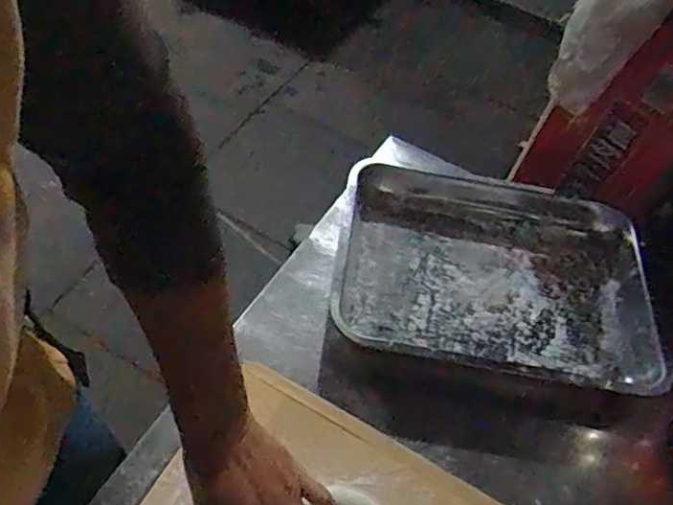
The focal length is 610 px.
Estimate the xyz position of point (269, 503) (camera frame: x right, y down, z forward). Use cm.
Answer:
(-5.0, 18.7, 44.9)

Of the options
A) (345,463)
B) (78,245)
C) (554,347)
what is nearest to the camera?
(78,245)

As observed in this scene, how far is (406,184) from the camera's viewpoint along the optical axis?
740mm

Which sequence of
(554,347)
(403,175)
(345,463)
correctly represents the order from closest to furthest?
(345,463) < (554,347) < (403,175)

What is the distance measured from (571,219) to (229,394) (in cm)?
48.5

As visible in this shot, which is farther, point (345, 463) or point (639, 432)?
point (639, 432)

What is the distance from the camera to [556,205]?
0.745 metres

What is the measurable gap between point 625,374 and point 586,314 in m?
0.081

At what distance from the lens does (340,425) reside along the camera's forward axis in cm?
56.0

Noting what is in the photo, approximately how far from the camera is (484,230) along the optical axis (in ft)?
2.434

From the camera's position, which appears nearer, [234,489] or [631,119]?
[234,489]

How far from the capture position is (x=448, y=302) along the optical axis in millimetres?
682

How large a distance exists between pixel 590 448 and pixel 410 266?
0.838 feet

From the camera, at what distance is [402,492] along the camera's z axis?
529 millimetres

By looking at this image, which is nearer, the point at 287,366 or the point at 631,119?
the point at 287,366

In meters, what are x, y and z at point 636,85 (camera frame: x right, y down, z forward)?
(0.331, -0.184, 0.689)

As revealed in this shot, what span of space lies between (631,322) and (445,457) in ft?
0.868

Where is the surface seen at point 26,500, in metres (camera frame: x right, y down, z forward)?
(-0.202, 0.161, 0.383)

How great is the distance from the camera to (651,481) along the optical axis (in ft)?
1.881

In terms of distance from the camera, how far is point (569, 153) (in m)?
0.820

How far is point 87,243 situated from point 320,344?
29.2 centimetres

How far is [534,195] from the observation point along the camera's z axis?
0.751 meters

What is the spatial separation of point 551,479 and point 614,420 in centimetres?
8.9
